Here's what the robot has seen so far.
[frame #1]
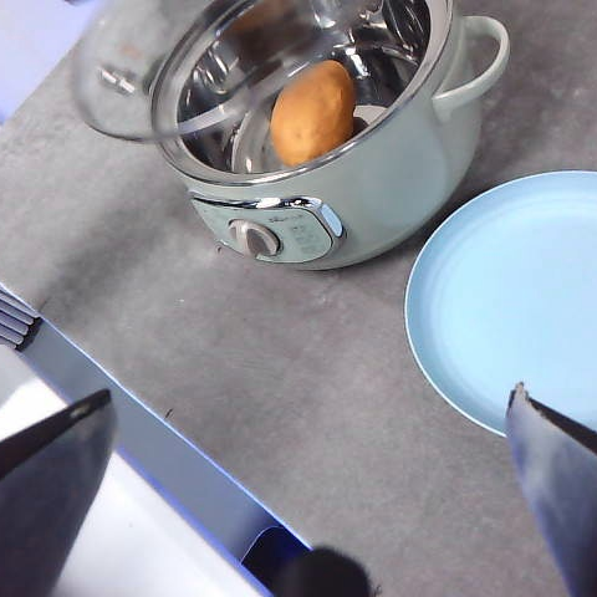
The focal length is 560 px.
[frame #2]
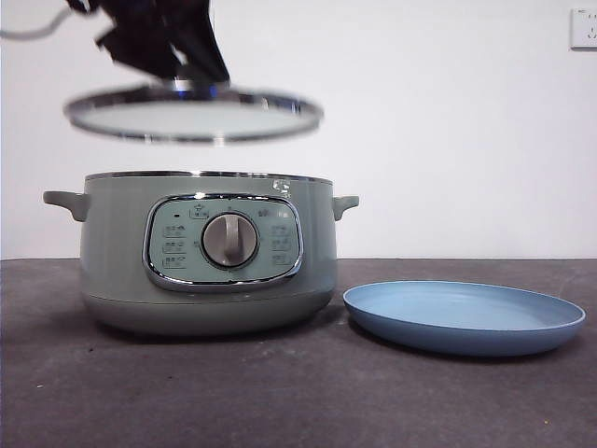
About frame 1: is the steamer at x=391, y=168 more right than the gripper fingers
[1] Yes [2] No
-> [1]
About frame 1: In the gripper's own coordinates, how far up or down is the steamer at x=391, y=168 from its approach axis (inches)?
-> up: 0.7 inches
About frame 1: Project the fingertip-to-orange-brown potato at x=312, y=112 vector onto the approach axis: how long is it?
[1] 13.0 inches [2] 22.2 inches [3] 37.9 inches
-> [1]
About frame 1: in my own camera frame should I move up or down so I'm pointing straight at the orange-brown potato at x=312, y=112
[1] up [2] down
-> [1]
